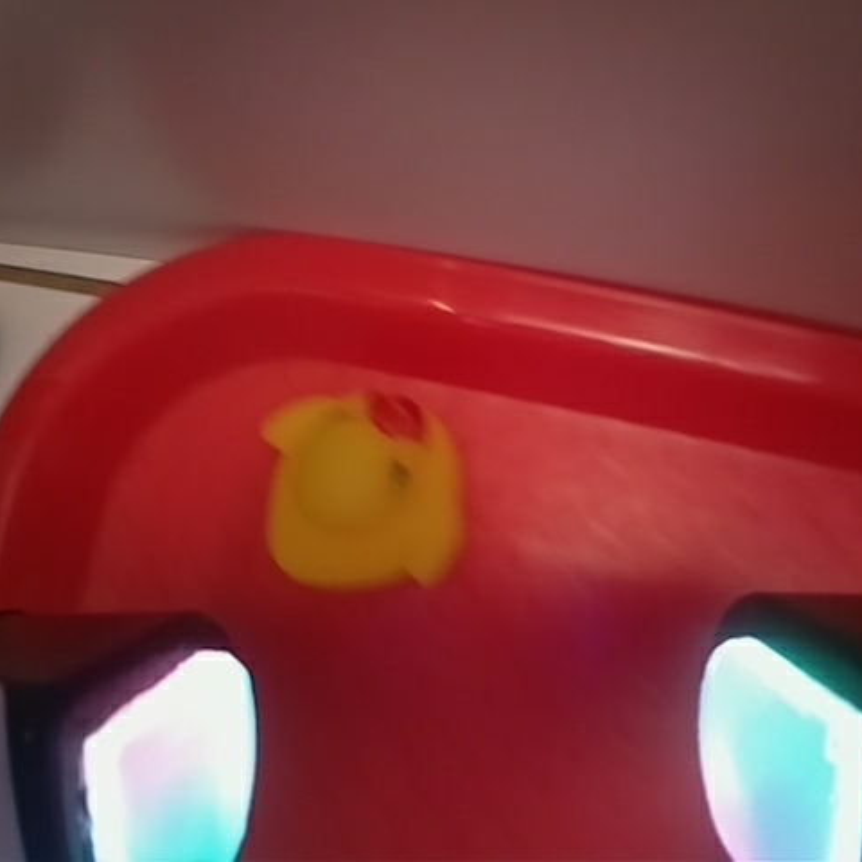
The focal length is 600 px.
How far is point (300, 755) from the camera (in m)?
0.11
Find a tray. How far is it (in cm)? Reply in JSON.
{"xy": [665, 360], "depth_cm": 10.6}
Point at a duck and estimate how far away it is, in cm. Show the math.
Location: (361, 494)
Edge pixels: (270, 493), (460, 486)
Size in pixels = √((460 - 270)² + (493 - 486)²) = 190 px
Real size ≈ 3.7 cm
Distance = focal length × real size / size in pixels = 600 × 3.7 / 190 = 11.7 cm
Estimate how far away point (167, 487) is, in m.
0.12
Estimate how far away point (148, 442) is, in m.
0.12
